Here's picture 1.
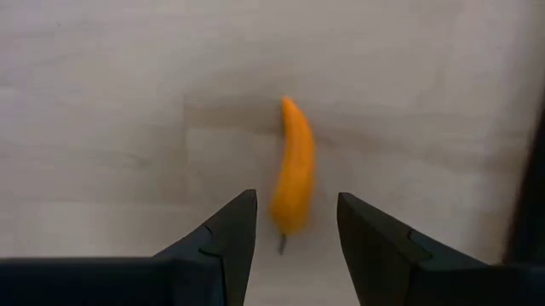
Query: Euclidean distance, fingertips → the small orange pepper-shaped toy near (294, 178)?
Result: 0.009 metres
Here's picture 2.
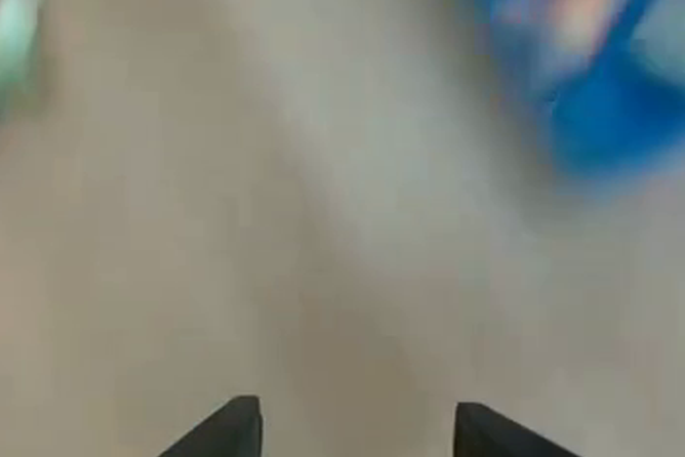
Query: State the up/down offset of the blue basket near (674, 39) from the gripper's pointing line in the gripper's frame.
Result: 0.066 metres up
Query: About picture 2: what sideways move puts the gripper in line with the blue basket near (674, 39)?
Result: 0.090 metres to the right
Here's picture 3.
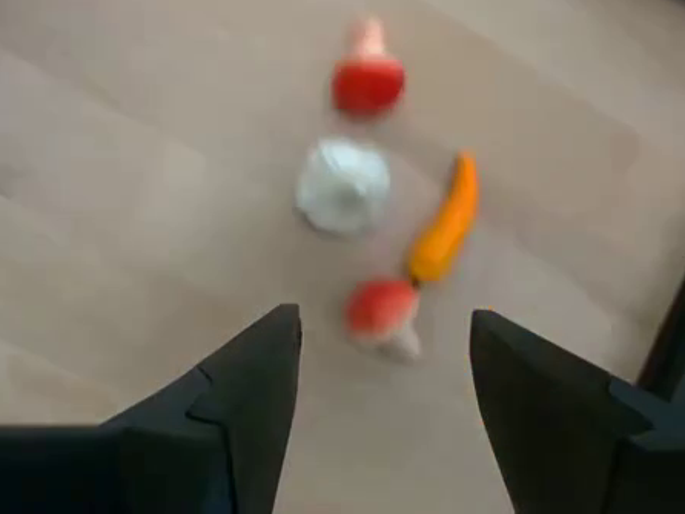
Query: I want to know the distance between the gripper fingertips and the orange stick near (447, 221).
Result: 0.092 metres
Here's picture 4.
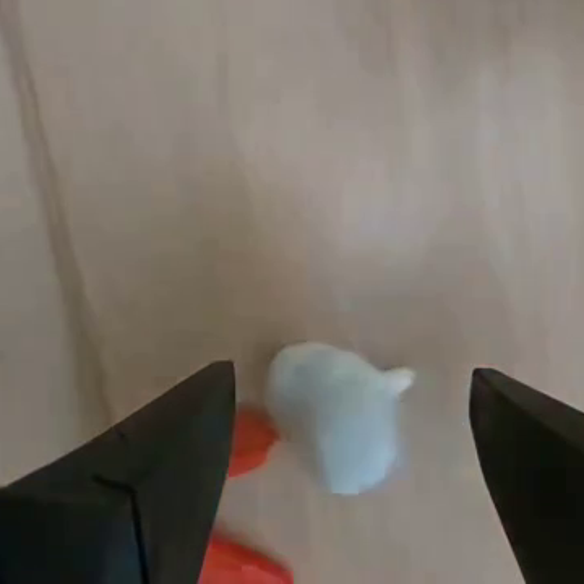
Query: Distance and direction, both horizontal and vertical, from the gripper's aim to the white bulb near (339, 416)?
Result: 0.003 metres to the left; 0.016 metres down
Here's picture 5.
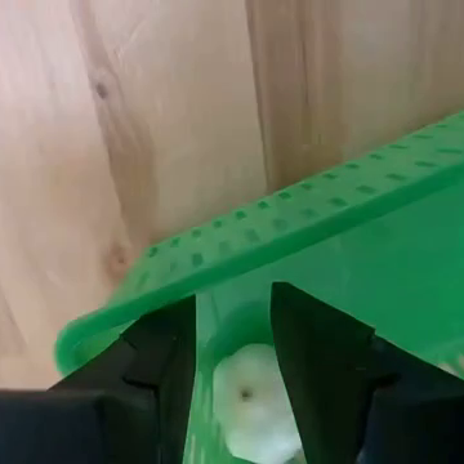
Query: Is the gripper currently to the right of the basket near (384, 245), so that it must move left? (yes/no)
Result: no
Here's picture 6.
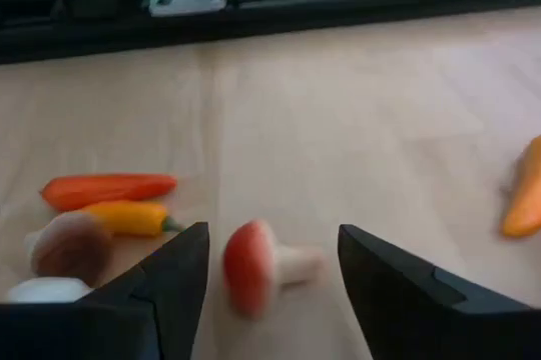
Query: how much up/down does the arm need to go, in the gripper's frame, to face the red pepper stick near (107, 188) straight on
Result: 0.007 metres up
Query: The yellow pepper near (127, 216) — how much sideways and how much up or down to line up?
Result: 0.055 metres to the left; 0.000 metres up
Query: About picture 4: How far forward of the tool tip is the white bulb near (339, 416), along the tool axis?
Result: 0.012 metres
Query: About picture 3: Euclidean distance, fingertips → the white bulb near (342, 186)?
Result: 0.081 metres
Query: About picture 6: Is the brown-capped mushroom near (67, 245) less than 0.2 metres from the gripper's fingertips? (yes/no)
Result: yes
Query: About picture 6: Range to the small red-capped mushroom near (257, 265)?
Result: 0.098 metres
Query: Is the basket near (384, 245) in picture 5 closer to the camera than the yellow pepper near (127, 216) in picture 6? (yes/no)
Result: no
